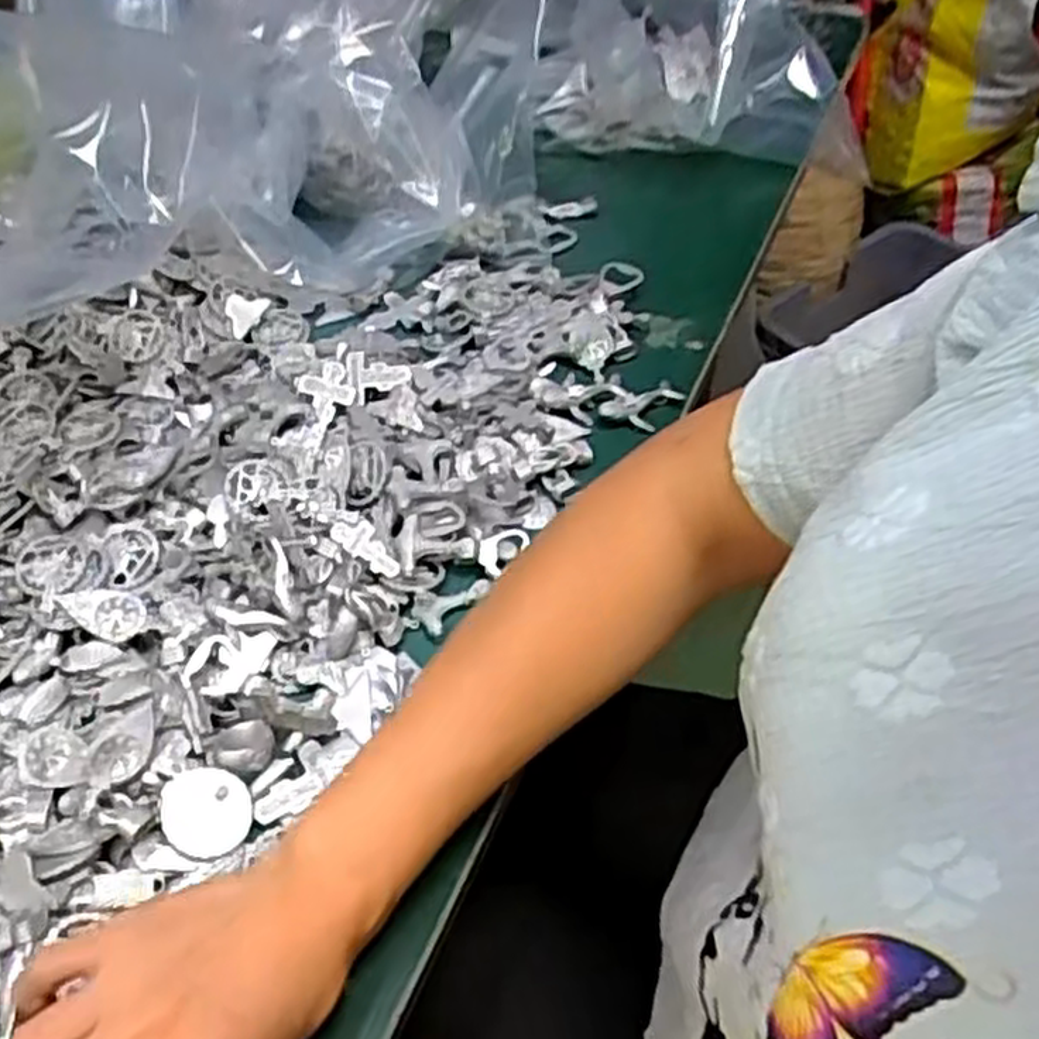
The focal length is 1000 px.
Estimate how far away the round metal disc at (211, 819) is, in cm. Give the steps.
Edges: (159, 812), (253, 812)
Actual size ≈ 4.0 cm
Size in the image = 253 − 159 = 94 px
Distance = focal length × actual size / size in the image = 1000 × 4.0 / 94 = 42.6 cm
